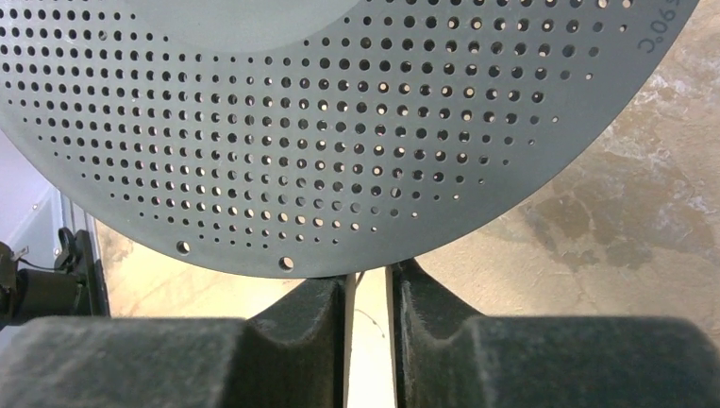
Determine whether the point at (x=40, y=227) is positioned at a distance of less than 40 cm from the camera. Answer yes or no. no
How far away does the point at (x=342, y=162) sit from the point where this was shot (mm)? 94
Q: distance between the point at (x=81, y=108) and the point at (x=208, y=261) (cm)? 5.1
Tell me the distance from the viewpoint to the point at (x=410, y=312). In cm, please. 8.2
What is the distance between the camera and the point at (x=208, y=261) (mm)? 109
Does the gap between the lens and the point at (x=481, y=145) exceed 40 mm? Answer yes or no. yes
